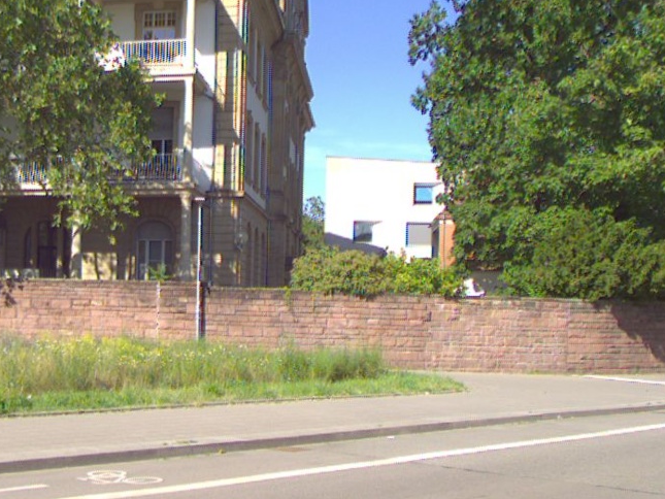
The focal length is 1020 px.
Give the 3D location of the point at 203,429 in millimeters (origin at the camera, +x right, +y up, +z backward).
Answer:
(-1687, -2286, -13427)

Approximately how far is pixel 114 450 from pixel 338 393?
855 centimetres

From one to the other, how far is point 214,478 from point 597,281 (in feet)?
86.7

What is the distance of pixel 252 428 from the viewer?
13.9 metres

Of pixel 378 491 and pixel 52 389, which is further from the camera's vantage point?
pixel 52 389

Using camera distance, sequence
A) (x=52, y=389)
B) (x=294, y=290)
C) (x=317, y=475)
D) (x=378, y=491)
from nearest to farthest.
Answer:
1. (x=378, y=491)
2. (x=317, y=475)
3. (x=52, y=389)
4. (x=294, y=290)

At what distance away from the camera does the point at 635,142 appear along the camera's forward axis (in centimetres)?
3453

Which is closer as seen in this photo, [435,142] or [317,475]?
[317,475]

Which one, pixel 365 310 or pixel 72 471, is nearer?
pixel 72 471

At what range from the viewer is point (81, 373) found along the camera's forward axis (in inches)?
664

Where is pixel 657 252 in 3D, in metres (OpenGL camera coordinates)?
(9.51, -0.18, -34.17)

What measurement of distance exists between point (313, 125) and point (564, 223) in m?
46.6

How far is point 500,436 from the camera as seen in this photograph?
50.9 ft

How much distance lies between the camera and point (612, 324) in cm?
3519

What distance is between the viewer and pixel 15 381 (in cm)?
1575

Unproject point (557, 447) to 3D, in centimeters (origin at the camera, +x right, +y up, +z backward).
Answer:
(281, -250, -1411)

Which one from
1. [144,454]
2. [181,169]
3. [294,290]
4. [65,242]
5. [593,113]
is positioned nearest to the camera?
[144,454]

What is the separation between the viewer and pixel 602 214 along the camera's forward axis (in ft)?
118

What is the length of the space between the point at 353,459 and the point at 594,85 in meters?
25.5

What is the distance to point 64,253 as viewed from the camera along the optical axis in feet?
163

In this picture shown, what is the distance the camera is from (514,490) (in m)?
10.2

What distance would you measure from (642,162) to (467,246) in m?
32.6

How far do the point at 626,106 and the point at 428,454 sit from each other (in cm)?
2582
